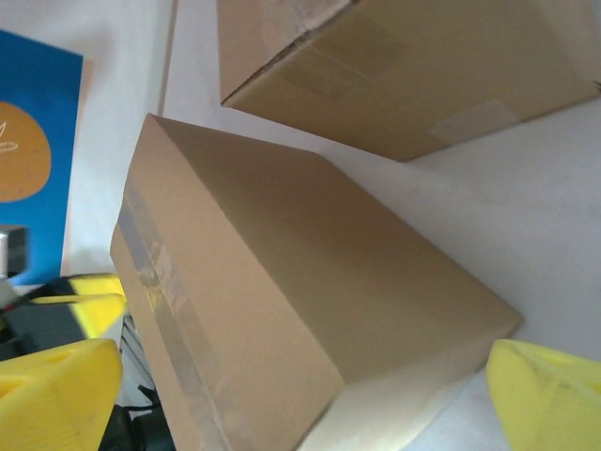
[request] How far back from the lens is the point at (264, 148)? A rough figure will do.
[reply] Estimated at 11 inches.
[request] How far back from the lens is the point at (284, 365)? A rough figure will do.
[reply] Estimated at 5 inches.
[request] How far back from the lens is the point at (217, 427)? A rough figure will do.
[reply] Estimated at 6 inches.
